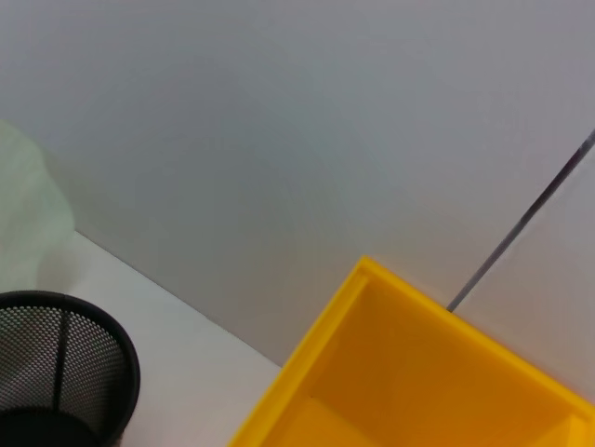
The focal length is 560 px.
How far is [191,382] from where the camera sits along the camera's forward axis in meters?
0.350

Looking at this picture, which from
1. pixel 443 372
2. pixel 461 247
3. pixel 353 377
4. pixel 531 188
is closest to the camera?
pixel 531 188

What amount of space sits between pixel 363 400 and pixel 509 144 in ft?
0.622

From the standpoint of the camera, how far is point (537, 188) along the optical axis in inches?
9.35

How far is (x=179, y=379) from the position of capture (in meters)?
0.348

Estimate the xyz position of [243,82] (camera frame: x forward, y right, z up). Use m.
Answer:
(0.269, -0.029, 0.068)

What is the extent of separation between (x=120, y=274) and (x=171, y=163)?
110 mm

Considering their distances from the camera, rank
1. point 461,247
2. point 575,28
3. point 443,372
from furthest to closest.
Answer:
point 443,372 > point 461,247 > point 575,28

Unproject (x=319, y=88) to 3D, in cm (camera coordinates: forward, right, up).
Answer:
(25.3, 0.7, 6.1)

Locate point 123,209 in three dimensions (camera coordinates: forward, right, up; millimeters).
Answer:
(360, -115, 10)

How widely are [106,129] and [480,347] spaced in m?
0.239

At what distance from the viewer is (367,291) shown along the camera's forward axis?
0.988 ft

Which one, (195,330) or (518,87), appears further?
(195,330)

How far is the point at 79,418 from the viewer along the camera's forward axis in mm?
301

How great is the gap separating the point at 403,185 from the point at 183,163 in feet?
0.412

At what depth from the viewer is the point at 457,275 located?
0.904 feet

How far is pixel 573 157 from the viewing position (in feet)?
0.753

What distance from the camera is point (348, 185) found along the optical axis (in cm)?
27.5

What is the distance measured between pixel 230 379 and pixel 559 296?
0.667 ft

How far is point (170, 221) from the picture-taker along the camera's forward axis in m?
0.345

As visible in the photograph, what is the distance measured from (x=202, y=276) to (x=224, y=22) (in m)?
0.165

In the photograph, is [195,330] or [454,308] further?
[195,330]
